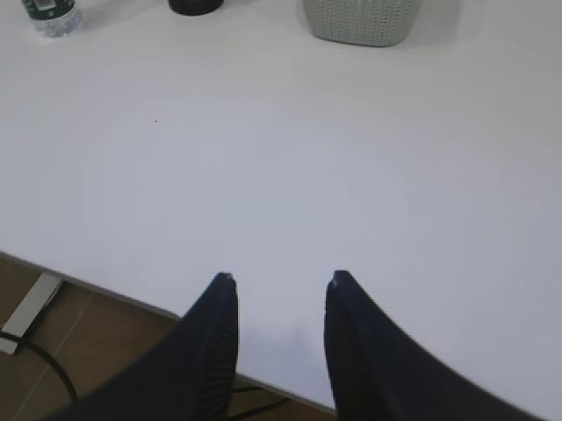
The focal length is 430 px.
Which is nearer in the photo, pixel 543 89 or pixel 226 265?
pixel 226 265

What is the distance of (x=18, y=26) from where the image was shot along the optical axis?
600 millimetres

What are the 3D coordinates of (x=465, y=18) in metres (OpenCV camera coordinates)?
(0.237, -0.227, 0.565)

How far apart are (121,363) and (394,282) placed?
933 mm

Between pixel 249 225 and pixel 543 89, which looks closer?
pixel 249 225

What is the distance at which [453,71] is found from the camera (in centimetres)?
50.3

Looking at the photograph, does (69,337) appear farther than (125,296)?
Yes

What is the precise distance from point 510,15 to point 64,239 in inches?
23.14

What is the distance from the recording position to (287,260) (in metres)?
0.365

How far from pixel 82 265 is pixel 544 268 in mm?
383

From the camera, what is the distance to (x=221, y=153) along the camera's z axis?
17.38 inches

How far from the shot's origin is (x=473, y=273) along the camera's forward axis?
35.0 centimetres

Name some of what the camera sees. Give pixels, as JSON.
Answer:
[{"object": "cable", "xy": [55, 364]}]

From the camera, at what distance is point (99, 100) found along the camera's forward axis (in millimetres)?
499

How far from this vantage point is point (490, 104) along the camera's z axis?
467 millimetres

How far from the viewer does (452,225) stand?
14.87 inches

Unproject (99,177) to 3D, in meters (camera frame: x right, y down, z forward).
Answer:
(-0.182, -0.016, 0.430)

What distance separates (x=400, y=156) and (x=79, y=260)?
0.312m
